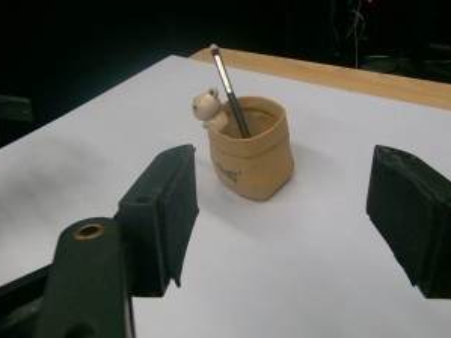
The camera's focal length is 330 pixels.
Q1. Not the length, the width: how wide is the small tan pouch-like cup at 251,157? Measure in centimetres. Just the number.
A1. 7.4

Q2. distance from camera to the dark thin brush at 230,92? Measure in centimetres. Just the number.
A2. 32.3

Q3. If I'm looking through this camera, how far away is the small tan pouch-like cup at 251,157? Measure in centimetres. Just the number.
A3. 28.5

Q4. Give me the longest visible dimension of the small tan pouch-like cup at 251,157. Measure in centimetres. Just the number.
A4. 10.4

